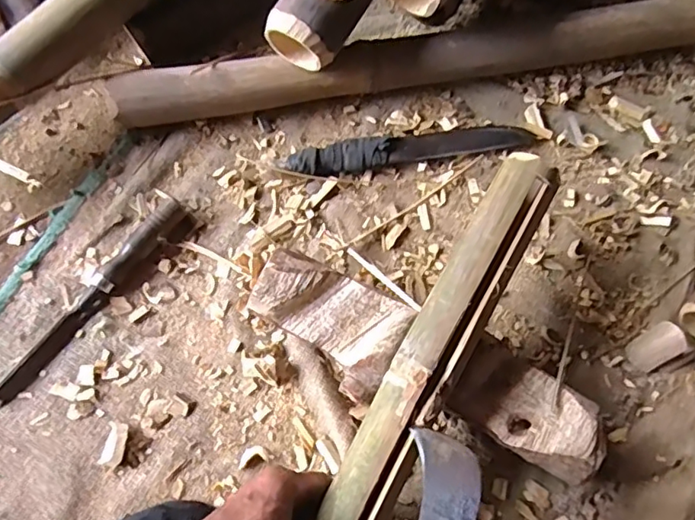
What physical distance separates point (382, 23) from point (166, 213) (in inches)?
12.86

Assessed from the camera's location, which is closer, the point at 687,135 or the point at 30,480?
the point at 30,480

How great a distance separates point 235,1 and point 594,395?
1.804 feet

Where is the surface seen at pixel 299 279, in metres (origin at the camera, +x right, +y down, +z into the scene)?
(-0.042, 0.017, 0.501)

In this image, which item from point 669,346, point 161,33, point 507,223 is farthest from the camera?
point 161,33

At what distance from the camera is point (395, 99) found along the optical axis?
627 mm

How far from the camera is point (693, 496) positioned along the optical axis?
1.645 ft

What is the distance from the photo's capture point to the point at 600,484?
20.08 inches

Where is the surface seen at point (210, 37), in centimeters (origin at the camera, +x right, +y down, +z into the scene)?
(-15.0, -24.4, 62.6)

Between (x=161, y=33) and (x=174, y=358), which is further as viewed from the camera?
(x=161, y=33)

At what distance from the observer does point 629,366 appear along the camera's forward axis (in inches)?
21.35

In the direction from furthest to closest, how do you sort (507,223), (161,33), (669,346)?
(161,33) > (669,346) > (507,223)

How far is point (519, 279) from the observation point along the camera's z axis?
0.57m

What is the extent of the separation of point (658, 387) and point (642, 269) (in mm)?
116

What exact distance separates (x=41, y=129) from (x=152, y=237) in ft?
0.60

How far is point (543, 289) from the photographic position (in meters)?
0.57

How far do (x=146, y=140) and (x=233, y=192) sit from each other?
0.11 meters

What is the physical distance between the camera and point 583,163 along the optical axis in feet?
2.00

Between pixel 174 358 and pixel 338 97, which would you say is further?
pixel 338 97

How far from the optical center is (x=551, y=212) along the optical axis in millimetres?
590

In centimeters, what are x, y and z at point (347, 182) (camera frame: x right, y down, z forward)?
(0.0, -8.1, 59.3)

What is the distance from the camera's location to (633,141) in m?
0.61

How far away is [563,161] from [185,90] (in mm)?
402
